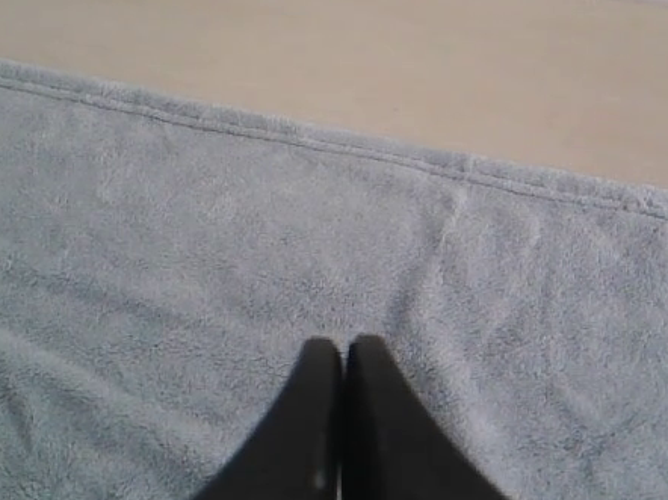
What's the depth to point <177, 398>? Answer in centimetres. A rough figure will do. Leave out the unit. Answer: 37
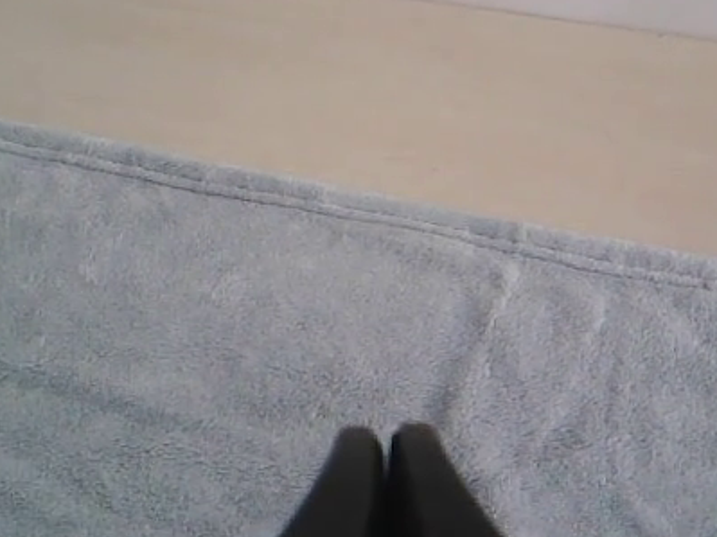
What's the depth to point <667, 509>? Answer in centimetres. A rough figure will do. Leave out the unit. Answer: 36
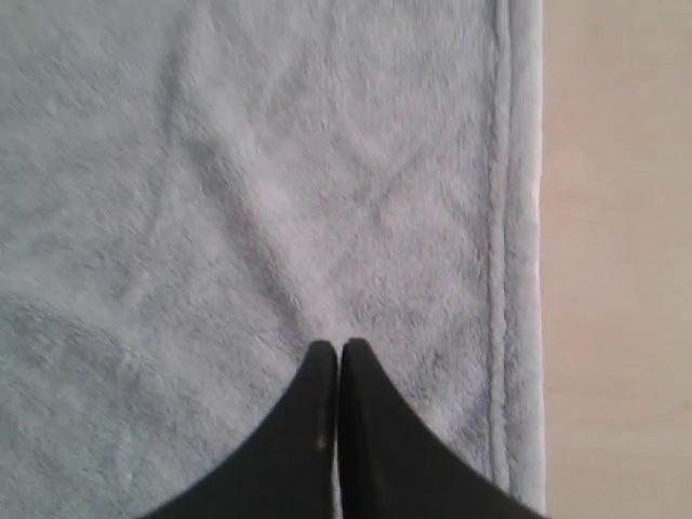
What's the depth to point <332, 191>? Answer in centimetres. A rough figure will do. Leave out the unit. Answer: 24
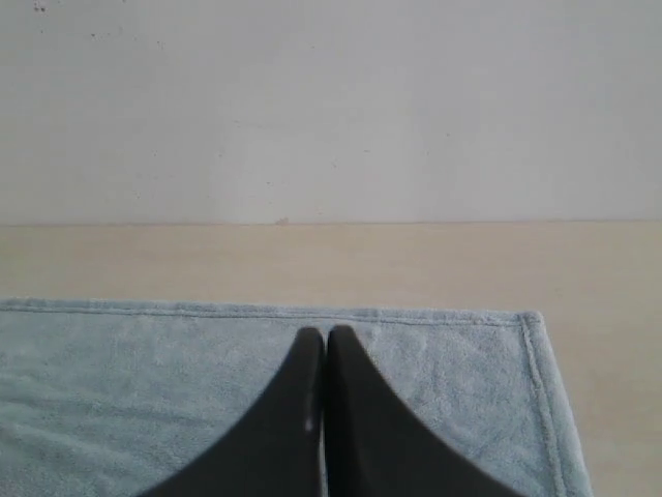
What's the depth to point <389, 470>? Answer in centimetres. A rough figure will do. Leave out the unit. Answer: 6
